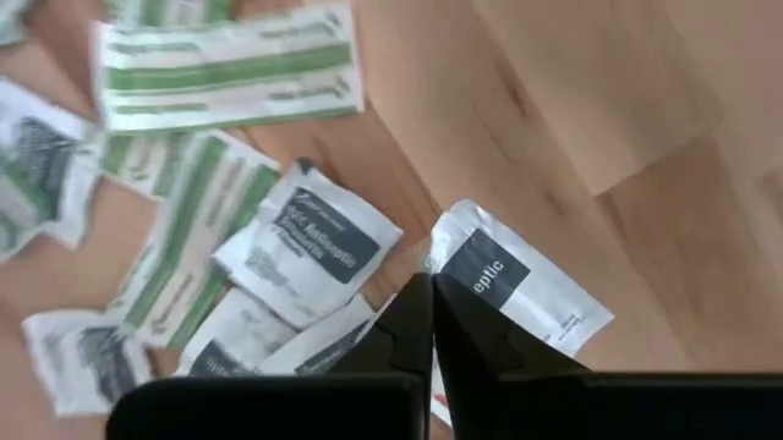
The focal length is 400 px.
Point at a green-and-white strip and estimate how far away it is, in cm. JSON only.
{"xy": [264, 69], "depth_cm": 13.1}
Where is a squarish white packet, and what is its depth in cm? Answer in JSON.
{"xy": [242, 331], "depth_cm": 15.2}
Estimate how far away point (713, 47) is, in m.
0.11
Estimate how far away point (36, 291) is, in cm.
16.2
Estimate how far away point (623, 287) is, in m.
0.13
